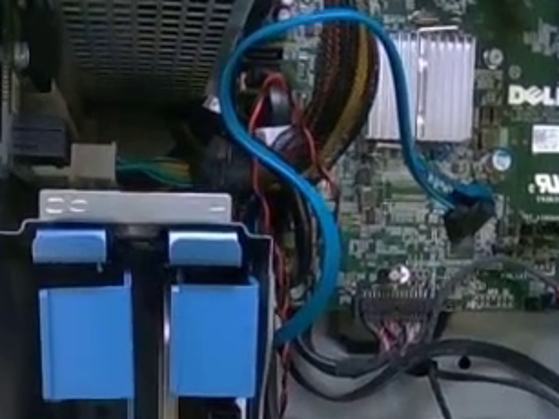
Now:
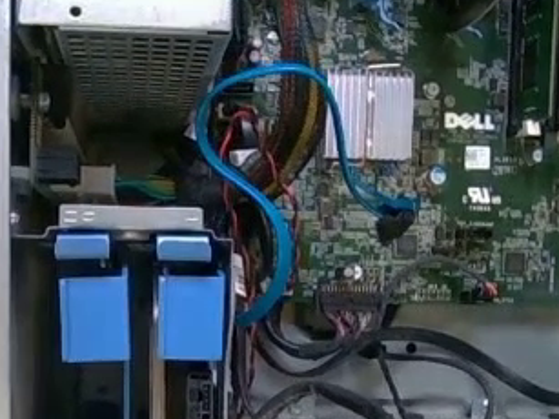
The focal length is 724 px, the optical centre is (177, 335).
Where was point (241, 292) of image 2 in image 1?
[274, 304]
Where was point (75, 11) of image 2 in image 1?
out of view
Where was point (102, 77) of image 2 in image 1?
[99, 28]
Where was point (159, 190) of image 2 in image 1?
[171, 175]
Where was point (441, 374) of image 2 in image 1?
[502, 395]
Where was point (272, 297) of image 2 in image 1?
[314, 310]
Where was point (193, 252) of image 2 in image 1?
[218, 253]
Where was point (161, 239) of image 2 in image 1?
[174, 236]
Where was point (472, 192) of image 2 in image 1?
[540, 180]
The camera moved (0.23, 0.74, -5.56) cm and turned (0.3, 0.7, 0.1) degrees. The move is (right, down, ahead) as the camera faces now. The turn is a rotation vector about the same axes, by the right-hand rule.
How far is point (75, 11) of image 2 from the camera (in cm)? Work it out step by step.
Match in image 1: out of view, so can't triangulate
Depth by eye: about 20.5 cm
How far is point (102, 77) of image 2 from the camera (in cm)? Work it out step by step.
Match in image 1: (99, 28)
Lens distortion: small
With the camera's turn undone = (99, 28) rotated by (-0.3, -0.7, -0.1) degrees = (90, 32)
Shift in y = 32 - 77 = -45 px
Pixels from centre = 32 - 335 = -303 px
Depth = (focal length * move down - pixels from centre * move ahead) / shift = (724 * 0.74 - (-303) * (-5.56)) / (-45) = (535.76 - 1684.68) / (-45) = -1148.92 / (-45) = 25.5 cm
